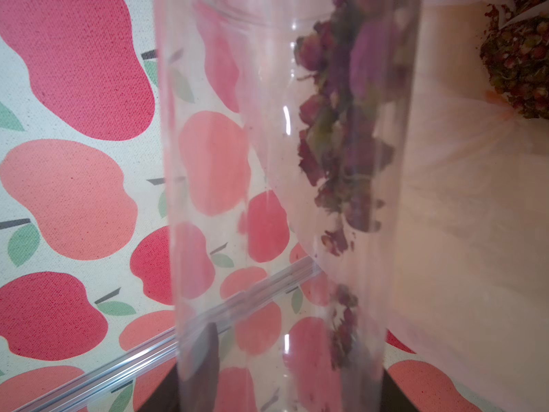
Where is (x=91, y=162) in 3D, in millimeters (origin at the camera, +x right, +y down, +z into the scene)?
(-266, -59, 337)

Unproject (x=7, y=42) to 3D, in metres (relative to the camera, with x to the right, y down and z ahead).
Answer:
(-0.298, -0.171, 0.257)

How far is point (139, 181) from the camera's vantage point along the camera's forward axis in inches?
14.72

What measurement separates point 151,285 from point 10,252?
201mm

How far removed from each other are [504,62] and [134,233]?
0.53 m

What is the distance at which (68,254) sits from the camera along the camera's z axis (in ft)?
1.22

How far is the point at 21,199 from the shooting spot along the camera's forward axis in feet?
1.05

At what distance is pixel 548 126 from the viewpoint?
8.01 inches

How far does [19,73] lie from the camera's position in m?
0.27

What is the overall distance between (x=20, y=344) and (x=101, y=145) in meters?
0.35

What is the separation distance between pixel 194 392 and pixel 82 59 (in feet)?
1.25

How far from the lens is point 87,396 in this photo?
1.516 ft

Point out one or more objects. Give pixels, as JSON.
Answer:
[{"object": "clear jar", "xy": [238, 213]}]

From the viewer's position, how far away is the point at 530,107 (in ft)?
0.69

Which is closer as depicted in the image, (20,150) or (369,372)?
(369,372)

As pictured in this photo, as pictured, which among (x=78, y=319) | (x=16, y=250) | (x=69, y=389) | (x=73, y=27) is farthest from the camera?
(x=69, y=389)

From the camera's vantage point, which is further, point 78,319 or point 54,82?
point 78,319

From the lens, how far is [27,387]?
0.43 m
